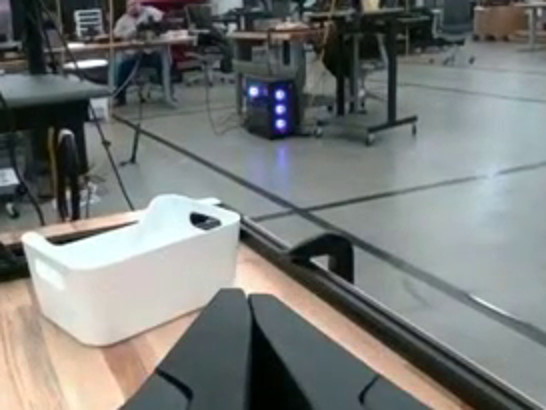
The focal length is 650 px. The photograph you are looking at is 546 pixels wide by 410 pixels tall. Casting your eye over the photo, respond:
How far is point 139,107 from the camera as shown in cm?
623.2

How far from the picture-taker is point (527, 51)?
23.423 ft

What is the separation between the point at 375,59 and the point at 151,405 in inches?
217.41

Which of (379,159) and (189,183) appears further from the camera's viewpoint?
(379,159)

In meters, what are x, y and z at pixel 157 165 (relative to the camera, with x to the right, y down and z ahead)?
(-0.850, -0.287, 4.600)

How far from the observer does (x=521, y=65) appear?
7097 mm

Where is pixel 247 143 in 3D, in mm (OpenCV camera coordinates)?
(-226, -485, 5108)

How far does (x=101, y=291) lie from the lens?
548 millimetres

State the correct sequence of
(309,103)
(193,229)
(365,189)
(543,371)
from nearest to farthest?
(193,229) → (543,371) → (365,189) → (309,103)

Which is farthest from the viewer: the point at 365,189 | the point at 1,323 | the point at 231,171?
the point at 231,171

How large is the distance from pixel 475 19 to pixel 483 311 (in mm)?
4613

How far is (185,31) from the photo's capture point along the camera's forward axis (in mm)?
5522

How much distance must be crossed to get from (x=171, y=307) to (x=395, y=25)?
458.3 cm

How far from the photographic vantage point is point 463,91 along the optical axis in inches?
257.23

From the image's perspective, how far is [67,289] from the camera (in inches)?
22.42

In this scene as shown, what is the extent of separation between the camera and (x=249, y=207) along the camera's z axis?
3641 mm

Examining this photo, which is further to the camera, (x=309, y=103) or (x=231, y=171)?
(x=309, y=103)

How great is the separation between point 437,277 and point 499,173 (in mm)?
1647

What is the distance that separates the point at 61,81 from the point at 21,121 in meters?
0.21

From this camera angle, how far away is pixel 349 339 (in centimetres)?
58.7

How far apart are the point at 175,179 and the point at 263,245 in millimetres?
3529

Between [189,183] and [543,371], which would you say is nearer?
[543,371]

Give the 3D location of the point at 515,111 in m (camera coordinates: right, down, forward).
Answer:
(2.014, -0.794, 5.783)
